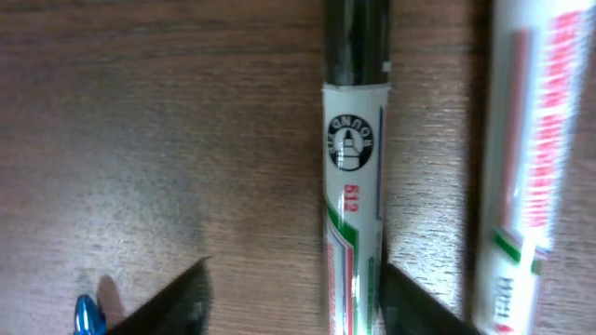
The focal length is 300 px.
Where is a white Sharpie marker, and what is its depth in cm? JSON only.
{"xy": [357, 18], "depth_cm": 6.7}
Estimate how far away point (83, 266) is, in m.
0.121
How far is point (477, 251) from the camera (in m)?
0.093
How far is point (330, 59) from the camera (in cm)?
7.2
